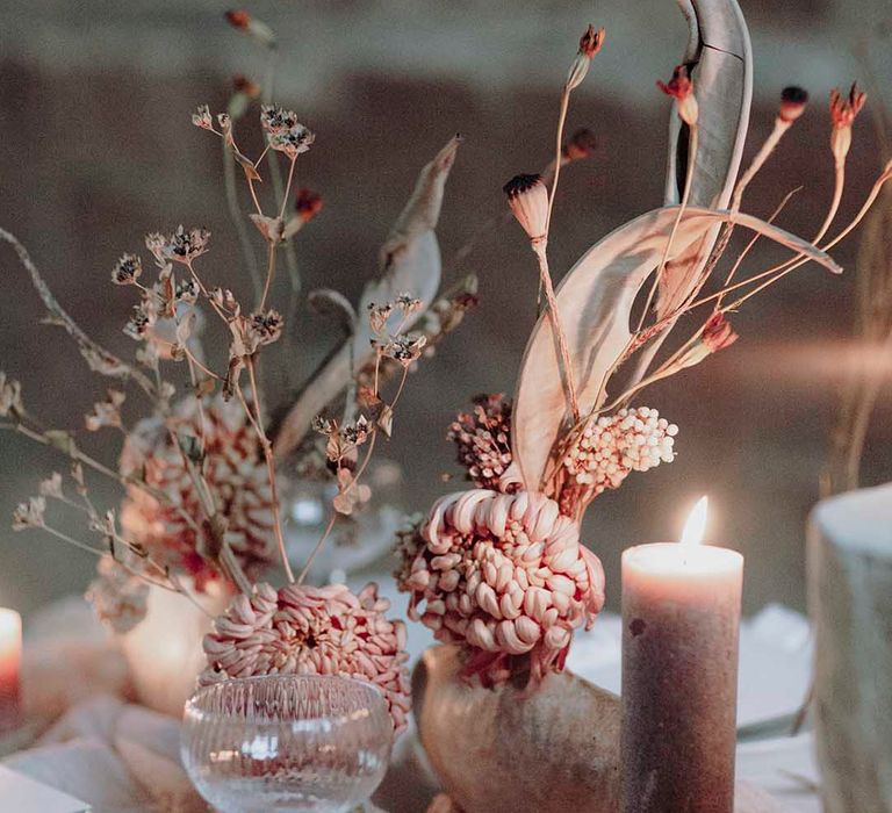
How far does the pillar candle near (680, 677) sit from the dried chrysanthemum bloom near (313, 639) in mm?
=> 213 mm.
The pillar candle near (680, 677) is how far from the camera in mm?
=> 848 mm.
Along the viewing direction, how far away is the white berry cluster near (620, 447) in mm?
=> 918 mm.
